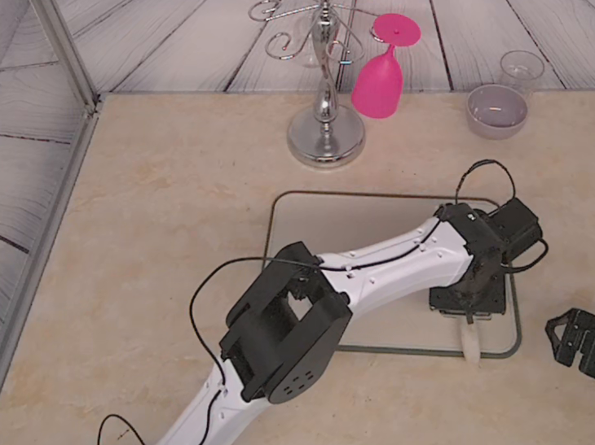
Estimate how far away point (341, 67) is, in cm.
123.4
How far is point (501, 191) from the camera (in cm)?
108.5
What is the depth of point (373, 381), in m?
0.87
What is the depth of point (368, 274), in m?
0.59
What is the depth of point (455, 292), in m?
0.79
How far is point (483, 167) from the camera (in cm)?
78.9
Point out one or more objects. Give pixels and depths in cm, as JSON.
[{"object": "pink plastic goblet", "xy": [377, 92], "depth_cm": 103.5}, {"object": "silver metal cup rack", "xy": [328, 133], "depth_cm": 115.2}, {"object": "purple translucent bowl", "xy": [495, 111], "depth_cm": 116.7}, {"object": "clear plastic cup", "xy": [523, 68], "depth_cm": 121.7}]
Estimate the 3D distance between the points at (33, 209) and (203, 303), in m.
0.65
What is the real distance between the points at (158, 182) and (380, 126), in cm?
42.3
